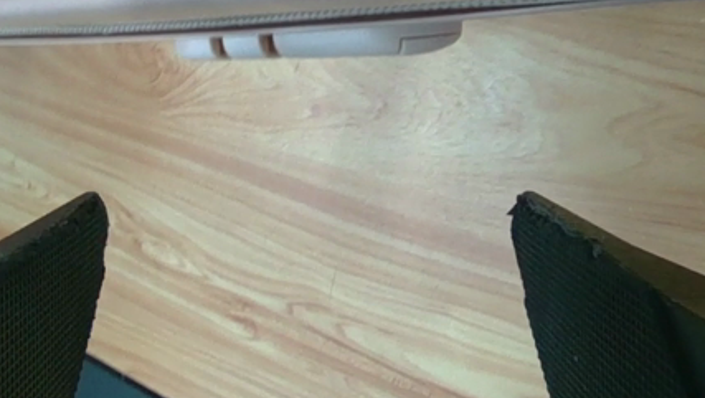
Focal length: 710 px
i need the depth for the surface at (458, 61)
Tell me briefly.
Somewhere near 23.9 cm.
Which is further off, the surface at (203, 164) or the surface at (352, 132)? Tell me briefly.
The surface at (203, 164) is further away.
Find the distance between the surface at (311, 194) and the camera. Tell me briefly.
I'd say 28.4 cm.
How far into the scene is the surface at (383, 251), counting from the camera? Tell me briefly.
That's 27.2 cm.
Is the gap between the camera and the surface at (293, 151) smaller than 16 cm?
No.
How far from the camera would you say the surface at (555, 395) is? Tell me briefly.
I'd say 13.0 cm.
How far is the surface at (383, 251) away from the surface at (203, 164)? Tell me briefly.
They're about 9.3 cm apart.
